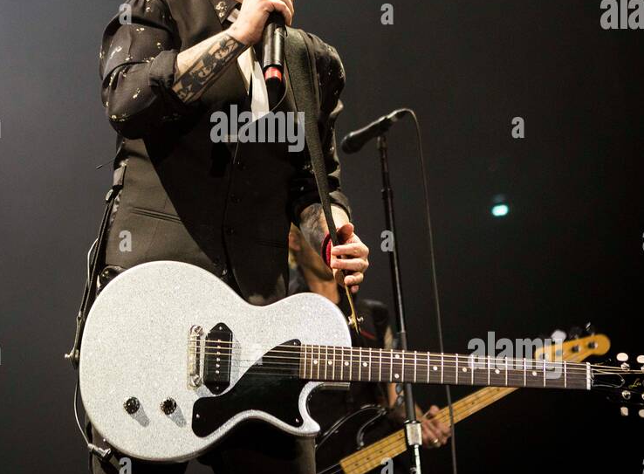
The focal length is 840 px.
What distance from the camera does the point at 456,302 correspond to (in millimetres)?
4396

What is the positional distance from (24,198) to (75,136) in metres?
0.40

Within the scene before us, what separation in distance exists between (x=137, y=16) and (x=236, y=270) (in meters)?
0.73

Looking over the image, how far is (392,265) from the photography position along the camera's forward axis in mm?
3054

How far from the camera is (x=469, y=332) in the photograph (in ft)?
14.4

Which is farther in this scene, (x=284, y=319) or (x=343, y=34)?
(x=343, y=34)

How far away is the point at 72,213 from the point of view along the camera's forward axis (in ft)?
13.7

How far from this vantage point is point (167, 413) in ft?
6.67

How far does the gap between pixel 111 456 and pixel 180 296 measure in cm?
41

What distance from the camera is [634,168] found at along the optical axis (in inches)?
163

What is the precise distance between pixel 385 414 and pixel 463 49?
1.83 meters

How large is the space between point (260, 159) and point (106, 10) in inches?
86.6

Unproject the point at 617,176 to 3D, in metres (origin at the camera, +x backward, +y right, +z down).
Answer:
(-4.15, 1.42, -0.30)

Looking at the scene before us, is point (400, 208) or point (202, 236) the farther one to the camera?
point (400, 208)

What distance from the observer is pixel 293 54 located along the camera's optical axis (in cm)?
229

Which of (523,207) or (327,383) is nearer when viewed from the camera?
(327,383)

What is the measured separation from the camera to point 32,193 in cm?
413

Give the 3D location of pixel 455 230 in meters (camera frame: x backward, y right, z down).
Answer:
(-4.36, 0.68, -0.04)

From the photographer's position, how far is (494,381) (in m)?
2.26

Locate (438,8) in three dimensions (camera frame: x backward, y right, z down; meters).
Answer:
(-4.20, 0.59, -1.15)

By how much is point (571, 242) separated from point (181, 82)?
9.23ft
